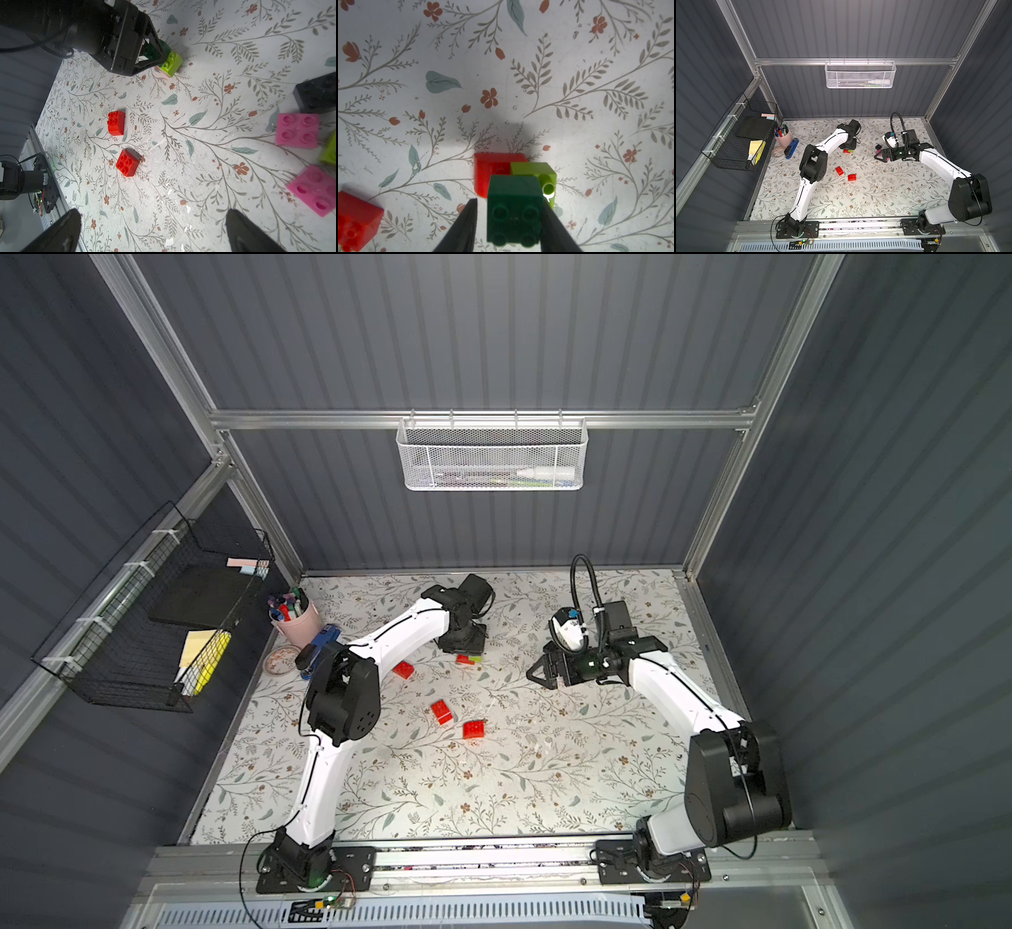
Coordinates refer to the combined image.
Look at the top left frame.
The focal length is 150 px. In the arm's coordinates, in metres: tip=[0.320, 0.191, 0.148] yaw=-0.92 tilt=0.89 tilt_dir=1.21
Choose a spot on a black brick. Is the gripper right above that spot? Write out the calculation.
Black brick: at (322, 92)
Spot straight below the gripper: (211, 195)
Error right in the picture: about 0.121 m
Error up in the picture: about 0.100 m
Picture right, in the arm's axes = (cos(yaw), sin(yaw)) = (cos(-0.92), sin(-0.92)) = (0.606, -0.796)
Picture up, in the arm's axes = (-sin(yaw), cos(yaw)) = (0.796, 0.606)
Move = error right * picture right + error up * picture up = 0.121 * (0.606, -0.796) + 0.100 * (0.796, 0.606) = (0.153, -0.036) m
Goal = tip + move = (0.320, 0.191) + (0.153, -0.036) = (0.473, 0.155) m
Length of the move = sqrt(0.153^2 + (-0.036)^2) = 0.157 m
Lined up (within 0.02 m)? 0.157 >= 0.02, so no
